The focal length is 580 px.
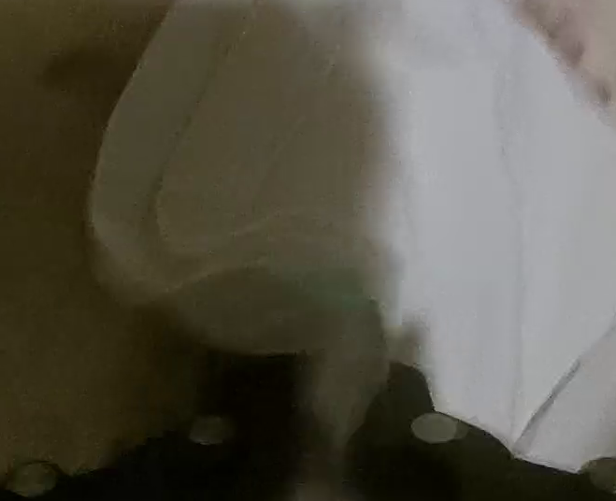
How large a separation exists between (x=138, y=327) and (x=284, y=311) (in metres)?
0.032

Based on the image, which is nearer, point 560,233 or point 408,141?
point 408,141

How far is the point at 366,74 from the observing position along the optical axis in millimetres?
132

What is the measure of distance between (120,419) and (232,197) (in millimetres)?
55

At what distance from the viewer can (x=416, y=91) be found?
0.460 feet

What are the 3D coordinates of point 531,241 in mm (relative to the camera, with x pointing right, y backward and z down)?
(72, -177, -1)

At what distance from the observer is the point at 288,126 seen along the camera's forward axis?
0.407 ft

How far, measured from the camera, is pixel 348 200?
133mm

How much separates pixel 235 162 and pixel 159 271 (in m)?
0.028

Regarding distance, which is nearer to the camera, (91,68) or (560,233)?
(91,68)

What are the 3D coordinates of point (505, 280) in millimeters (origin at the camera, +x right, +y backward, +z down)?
(59, -166, 10)

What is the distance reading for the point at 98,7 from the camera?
0.330ft

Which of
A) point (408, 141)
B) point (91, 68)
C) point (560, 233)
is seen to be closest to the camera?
point (91, 68)

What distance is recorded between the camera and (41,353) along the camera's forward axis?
107 millimetres

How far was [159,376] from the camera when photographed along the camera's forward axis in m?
0.121

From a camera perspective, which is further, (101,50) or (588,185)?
(588,185)

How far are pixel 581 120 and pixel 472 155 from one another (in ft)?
0.227

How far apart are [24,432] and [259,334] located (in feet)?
0.183

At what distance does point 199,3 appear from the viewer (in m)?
0.111

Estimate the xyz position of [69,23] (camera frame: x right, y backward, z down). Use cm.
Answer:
(-4.7, -9.8, -4.3)

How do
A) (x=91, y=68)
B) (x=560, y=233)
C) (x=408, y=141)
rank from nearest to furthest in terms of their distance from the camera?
1. (x=91, y=68)
2. (x=408, y=141)
3. (x=560, y=233)

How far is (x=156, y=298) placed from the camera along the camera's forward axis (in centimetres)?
11.5
